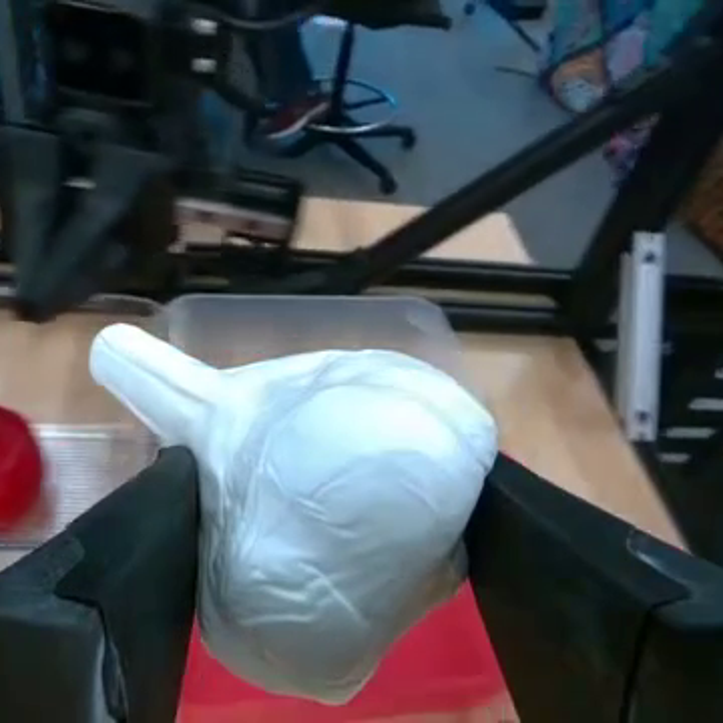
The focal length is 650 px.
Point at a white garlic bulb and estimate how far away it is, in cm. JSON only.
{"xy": [324, 501], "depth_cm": 8.7}
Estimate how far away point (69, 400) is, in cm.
43.7
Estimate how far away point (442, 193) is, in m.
2.28
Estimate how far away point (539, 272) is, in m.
0.57
